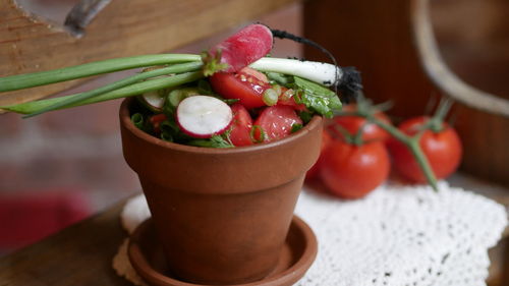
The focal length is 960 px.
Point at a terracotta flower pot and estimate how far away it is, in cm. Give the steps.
Position in the image: (220, 201)
Endpoints: (143, 188), (293, 209)
Apparent size = √((293 - 143)² + (209 - 188)²) = 151 px
Physical size ≈ 7.9 cm
Depth = focal length · physical size / apparent size = 960 · 7.9 / 151 = 50.2 cm
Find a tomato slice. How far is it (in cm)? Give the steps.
Position in the image: (239, 88)
Endpoints: (210, 78), (262, 95)
Apparent size = √((262 - 210)² + (95 - 78)²) = 55 px
Physical size ≈ 2.8 cm
Depth = focal length · physical size / apparent size = 960 · 2.8 / 55 = 48.9 cm
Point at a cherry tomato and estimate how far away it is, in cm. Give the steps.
Position in the image: (432, 149)
Endpoints: (390, 152), (461, 150)
Apparent size = √((461 - 390)² + (152 - 150)²) = 71 px
Physical size ≈ 5.1 cm
Depth = focal length · physical size / apparent size = 960 · 5.1 / 71 = 69.0 cm
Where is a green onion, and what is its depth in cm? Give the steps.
Position in the image: (120, 84)
Endpoints: (24, 117), (200, 62)
Apparent size = √((200 - 24)² + (117 - 62)²) = 184 px
Physical size ≈ 9.4 cm
Depth = focal length · physical size / apparent size = 960 · 9.4 / 184 = 49.0 cm
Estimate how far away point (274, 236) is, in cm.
52.4
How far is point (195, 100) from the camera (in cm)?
47.9
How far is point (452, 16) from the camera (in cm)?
92.4
